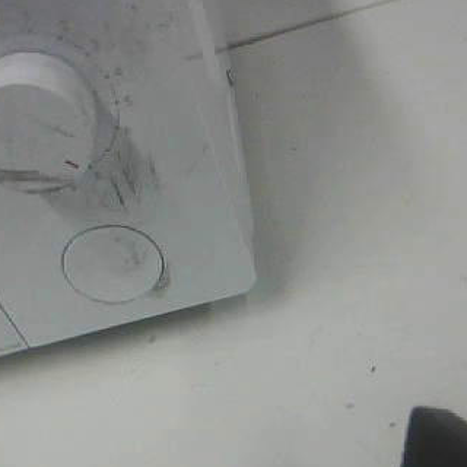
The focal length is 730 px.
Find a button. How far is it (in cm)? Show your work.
Location: (111, 264)
Endpoints: (63, 264), (164, 264)
Size in pixels = 164 - 63 = 101 px
Actual size: about 3.6 cm
Distance from the camera = focal length * actual size / size in pixels = 730 * 3.6 / 101 = 26.0 cm
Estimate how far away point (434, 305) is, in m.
0.262
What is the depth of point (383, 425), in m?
0.231
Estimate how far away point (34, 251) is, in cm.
25.4
